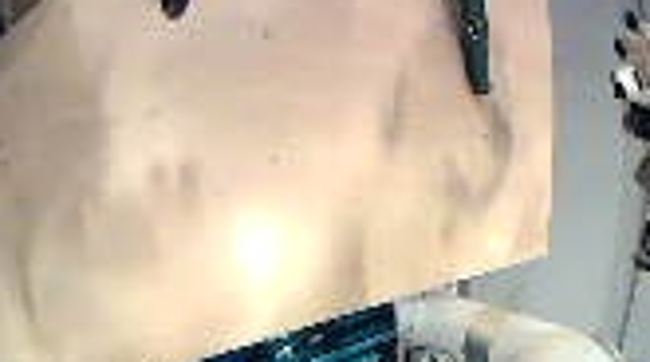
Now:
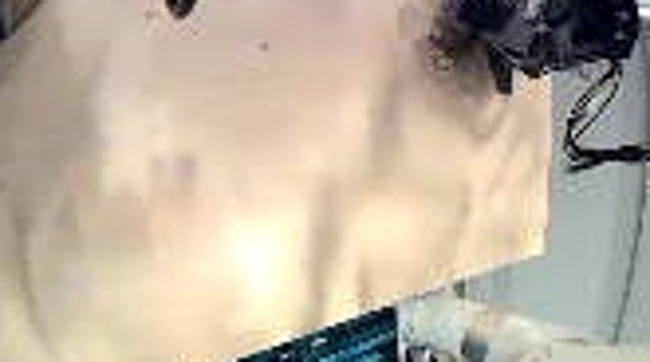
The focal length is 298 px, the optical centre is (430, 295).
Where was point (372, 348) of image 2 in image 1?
[369, 347]
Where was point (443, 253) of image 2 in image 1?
[445, 252]
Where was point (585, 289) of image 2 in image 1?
[587, 295]
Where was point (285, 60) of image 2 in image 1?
[288, 53]
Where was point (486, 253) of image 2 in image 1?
[490, 253]
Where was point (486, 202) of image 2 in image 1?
[490, 201]
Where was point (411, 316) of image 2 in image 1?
[411, 315]
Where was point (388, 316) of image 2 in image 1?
[386, 314]
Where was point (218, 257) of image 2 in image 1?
[214, 246]
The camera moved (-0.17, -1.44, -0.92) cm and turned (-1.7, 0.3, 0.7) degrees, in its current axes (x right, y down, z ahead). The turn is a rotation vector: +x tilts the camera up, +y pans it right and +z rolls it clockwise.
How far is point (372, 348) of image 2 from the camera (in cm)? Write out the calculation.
Match in image 1: (369, 347)
Lens distortion: small
With the camera's turn undone = (369, 347) rotated by (1.7, -0.3, -0.7) degrees = (368, 339)
Parallax in y = 339 - 348 = -9 px, too small to triangulate
Depth by eye ≈ 46.1 cm
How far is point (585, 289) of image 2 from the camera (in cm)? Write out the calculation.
Match in image 1: (587, 295)
Lens distortion: too large to triangulate
Depth by eye ≈ 116.1 cm
